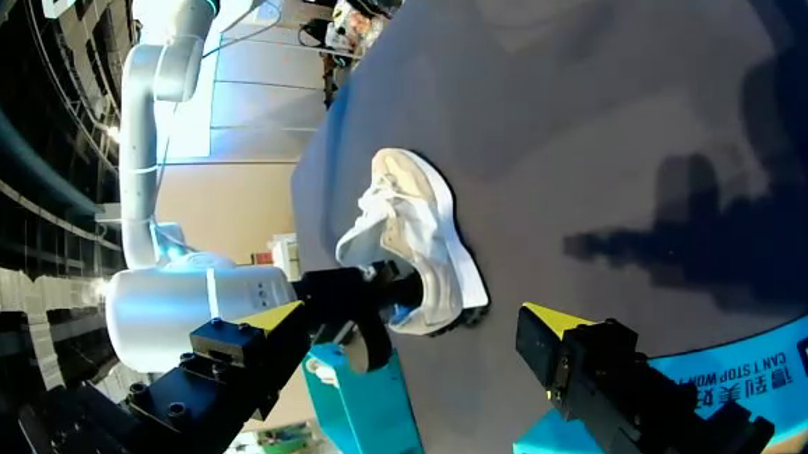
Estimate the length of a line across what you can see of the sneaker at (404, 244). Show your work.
True size ≈ 21.6 cm
Opposite edges: (371, 183), (448, 324)
Size in pixels = √((448 - 371)² + (324 - 183)²) = 161 px
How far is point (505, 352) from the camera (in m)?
0.336
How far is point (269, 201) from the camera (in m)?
2.195
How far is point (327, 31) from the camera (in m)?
2.393
